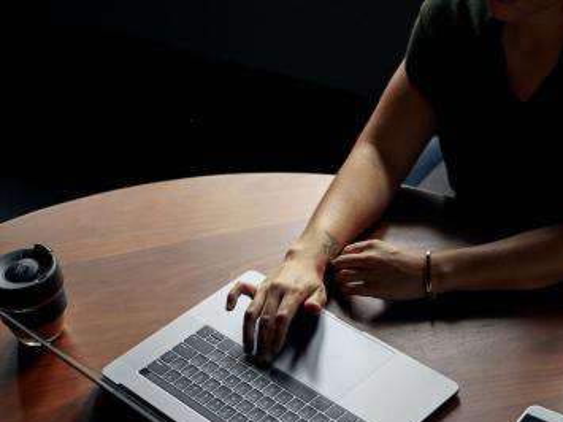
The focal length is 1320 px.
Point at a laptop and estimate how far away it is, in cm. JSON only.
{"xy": [279, 402], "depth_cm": 138.0}
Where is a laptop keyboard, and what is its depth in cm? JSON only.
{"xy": [256, 403], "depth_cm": 137.9}
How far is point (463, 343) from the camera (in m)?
1.467
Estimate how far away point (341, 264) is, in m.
1.552
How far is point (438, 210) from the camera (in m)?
1.680
